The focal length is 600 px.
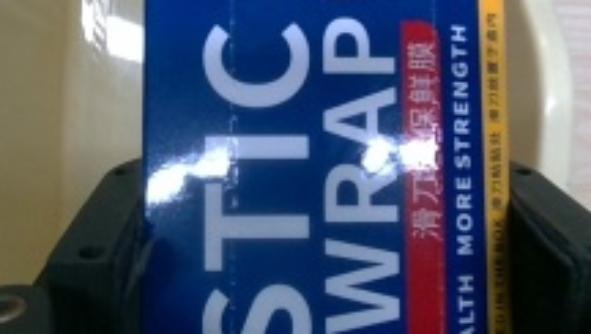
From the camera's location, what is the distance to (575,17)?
32.5 centimetres

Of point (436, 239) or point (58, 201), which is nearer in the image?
point (436, 239)

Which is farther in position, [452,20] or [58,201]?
[58,201]

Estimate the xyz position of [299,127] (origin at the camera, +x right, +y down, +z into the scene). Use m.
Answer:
(0.000, -0.006, 0.086)

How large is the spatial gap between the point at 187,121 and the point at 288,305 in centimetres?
3.0

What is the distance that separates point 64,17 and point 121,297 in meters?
0.225

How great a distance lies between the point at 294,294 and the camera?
0.274 ft

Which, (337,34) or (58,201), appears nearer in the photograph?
(337,34)

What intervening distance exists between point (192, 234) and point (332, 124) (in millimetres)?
25

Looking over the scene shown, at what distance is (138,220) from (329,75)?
1.35 inches

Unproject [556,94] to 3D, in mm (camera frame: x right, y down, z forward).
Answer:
(66, -18, 155)

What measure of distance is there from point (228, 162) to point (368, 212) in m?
0.021

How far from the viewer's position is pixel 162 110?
8.4cm

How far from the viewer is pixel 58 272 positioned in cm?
7.0

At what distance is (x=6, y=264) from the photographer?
204mm

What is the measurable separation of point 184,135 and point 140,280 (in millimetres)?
21

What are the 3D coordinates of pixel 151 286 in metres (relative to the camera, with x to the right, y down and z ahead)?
(-0.020, 0.017, 0.082)

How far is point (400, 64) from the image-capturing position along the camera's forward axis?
0.287 ft

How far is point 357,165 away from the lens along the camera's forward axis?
0.281ft

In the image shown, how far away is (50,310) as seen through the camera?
6.6 cm

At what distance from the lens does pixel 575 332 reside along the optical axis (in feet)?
0.249
